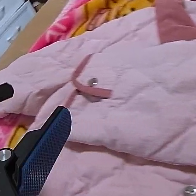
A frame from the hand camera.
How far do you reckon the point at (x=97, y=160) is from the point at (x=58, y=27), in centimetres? ~40.1 centimetres
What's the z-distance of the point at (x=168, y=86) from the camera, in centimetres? ~23.2 centimetres
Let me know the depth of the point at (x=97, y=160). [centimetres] ~26.4 centimetres
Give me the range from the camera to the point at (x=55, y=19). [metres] ~0.700 metres
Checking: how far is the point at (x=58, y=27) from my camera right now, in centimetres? ~55.2 centimetres
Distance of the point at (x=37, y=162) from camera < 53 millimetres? Nope
